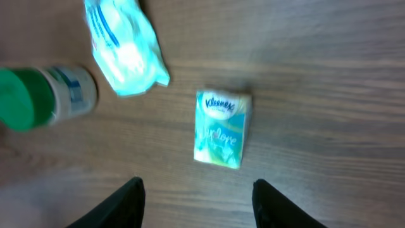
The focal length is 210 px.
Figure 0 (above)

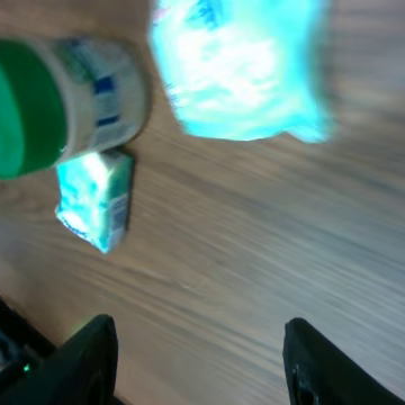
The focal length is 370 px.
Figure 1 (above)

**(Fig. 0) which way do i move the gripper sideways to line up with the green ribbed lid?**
Left

